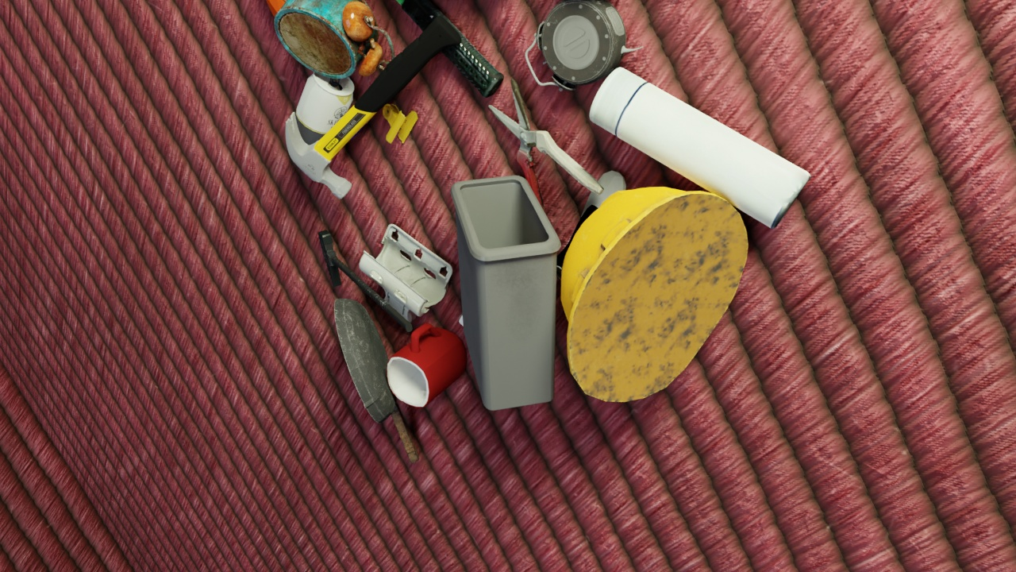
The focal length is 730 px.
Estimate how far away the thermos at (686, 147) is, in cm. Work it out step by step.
Edges: (598, 90), (793, 201)
True size parallel to the image plane ≈ 23.5 cm
Apparent size = √((793 − 598)² + (201 − 90)²) = 224 px
Distance = focal length × true size ÷ apparent size = 730 × 23.5 ÷ 224 = 76.6 cm
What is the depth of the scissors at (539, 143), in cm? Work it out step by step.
Edges: (510, 81), (602, 191)
True size parallel to the image plane ≈ 17.2 cm
Apparent size = √((602 − 510)² + (191 − 81)²) = 143 px
Distance = focal length × true size ÷ apparent size = 730 × 17.2 ÷ 143 = 87.8 cm
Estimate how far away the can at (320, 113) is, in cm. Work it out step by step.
Edges: (311, 74), (311, 144)
True size parallel to the image plane ≈ 9.8 cm
Apparent size = 144 − 74 = 70 px
Distance = focal length × true size ÷ apparent size = 730 × 9.8 ÷ 70 = 102.2 cm
